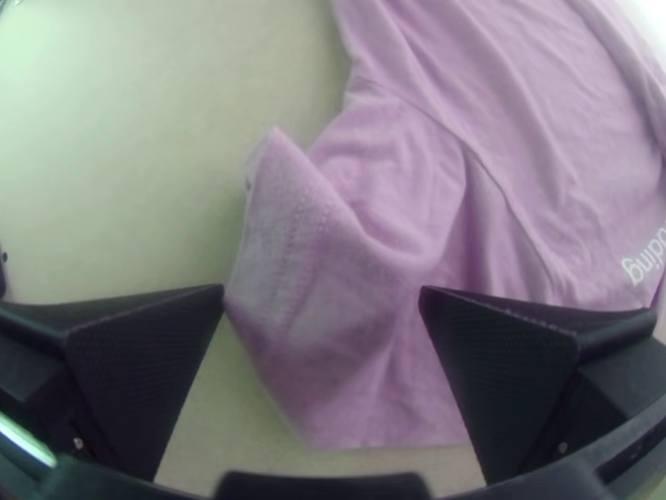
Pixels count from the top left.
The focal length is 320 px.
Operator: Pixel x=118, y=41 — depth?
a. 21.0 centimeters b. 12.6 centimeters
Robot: b. 12.6 centimeters
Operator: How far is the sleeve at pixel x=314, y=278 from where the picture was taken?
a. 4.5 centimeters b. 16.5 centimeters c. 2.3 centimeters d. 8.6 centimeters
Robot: d. 8.6 centimeters
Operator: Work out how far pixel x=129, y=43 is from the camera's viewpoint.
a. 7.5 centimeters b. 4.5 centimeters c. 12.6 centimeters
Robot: c. 12.6 centimeters
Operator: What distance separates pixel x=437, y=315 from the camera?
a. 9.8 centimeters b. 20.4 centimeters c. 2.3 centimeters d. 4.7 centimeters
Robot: a. 9.8 centimeters
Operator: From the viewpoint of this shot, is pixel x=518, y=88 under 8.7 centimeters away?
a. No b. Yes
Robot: a. No
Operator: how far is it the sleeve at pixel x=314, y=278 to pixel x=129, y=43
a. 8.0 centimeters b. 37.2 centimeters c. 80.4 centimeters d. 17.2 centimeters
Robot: d. 17.2 centimeters
